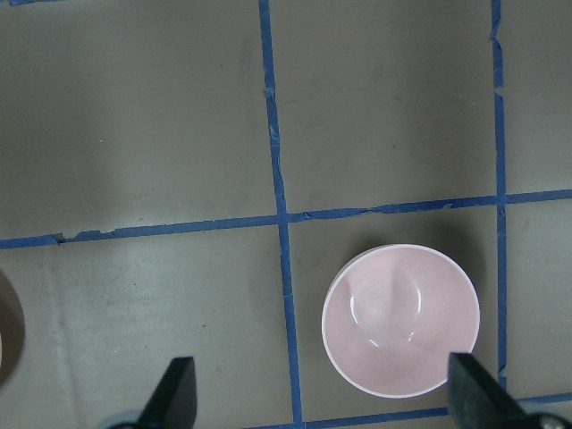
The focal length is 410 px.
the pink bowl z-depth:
18 inches
